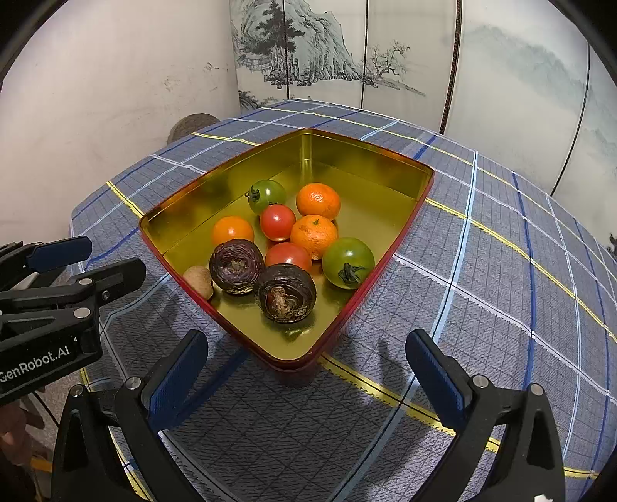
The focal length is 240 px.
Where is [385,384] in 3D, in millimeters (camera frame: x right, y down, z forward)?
(50, 77, 130)

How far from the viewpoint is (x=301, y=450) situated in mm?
105

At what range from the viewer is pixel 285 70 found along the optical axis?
3.494 feet

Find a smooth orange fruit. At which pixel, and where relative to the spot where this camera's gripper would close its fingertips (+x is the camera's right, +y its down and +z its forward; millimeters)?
(231, 230), offset (-59, -61, 50)

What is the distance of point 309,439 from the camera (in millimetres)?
109

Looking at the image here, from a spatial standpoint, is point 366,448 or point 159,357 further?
point 159,357

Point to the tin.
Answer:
[398,237]

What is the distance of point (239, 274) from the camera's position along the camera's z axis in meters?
0.158

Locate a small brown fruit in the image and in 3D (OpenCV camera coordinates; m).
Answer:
(198, 282), at (-0.077, 0.014, 0.157)

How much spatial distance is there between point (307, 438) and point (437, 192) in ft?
0.993

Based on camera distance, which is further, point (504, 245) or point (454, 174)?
point (454, 174)

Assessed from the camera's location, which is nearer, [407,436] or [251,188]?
[407,436]

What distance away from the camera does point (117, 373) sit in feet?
0.393

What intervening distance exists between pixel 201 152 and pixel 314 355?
395mm

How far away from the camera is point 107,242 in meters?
0.219

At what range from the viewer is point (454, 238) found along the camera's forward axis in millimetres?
212

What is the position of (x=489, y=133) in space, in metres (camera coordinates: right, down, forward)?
(0.638, -0.448, 0.544)

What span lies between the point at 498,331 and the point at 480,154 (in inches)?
18.05

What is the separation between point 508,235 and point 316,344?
28.5 cm

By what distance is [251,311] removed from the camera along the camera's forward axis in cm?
16.5
